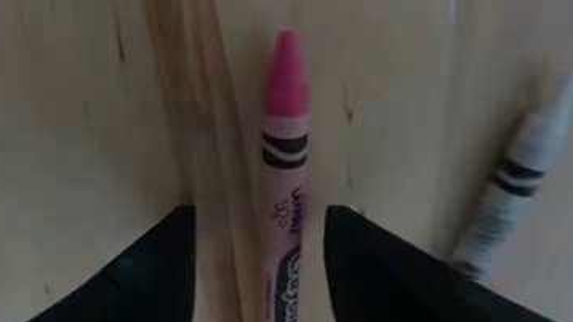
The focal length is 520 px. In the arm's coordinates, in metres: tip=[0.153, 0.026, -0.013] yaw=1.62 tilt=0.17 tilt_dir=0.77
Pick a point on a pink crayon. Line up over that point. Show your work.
Pink crayon: pixel (284, 191)
Where the gripper would land: (264, 224)
Offset right in the image ≈ 0.003 m
Offset up in the image ≈ 0.010 m
Image right, in the arm's axes = (cos(yaw), sin(yaw)) = (cos(1.62), sin(1.62)) = (-0.049, 0.999)
Image up, in the arm's axes = (-sin(yaw), cos(yaw)) = (-0.999, -0.049)
Move = offset right * image right + offset up * image up = 0.003 * (-0.049, 0.999) + 0.010 * (-0.999, -0.049) = (-0.010, 0.003) m
New position = tip + move = (0.153, 0.026) + (-0.010, 0.003) = (0.143, 0.029) m
Distance to move = sqrt((-0.010)^2 + 0.003^2) = 0.010 m
Lined up already (within 0.02 m)? 0.010 < 0.02, so yes
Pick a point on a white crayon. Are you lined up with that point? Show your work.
White crayon: pixel (517, 172)
Where the gripper would land: (264, 224)
Offset right in the image ≈ 0.055 m
Offset up in the image ≈ 0.008 m
Image right, in the arm's axes = (cos(yaw), sin(yaw)) = (cos(1.62), sin(1.62)) = (-0.049, 0.999)
Image up, in the arm's axes = (-sin(yaw), cos(yaw)) = (-0.999, -0.049)
Move = offset right * image right + offset up * image up = 0.055 * (-0.049, 0.999) + 0.008 * (-0.999, -0.049) = (-0.011, 0.055) m
New position = tip + move = (0.153, 0.026) + (-0.011, 0.055) = (0.142, 0.081) m
Distance to move = sqrt((-0.011)^2 + 0.055^2) = 0.056 m
Lined up (within 0.02 m)? 0.056 >= 0.02, so no
